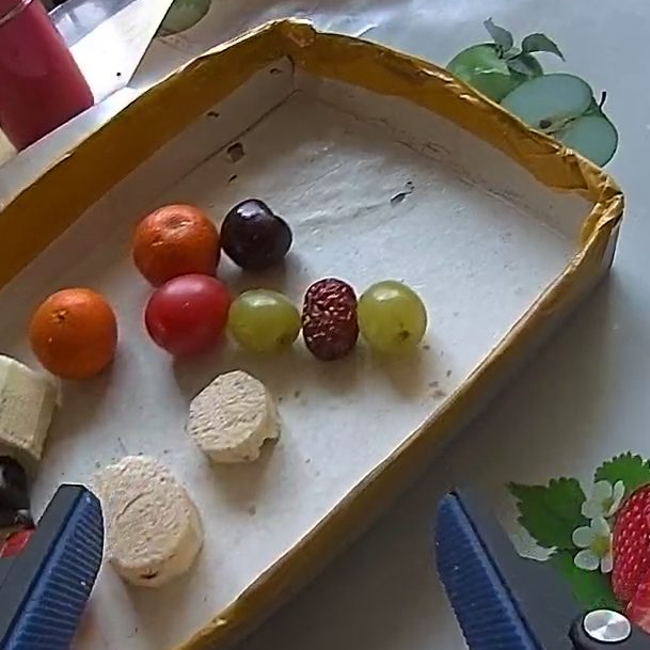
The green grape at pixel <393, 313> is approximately 2.3 cm in width.
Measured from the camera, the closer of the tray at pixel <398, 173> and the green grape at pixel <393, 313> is the green grape.
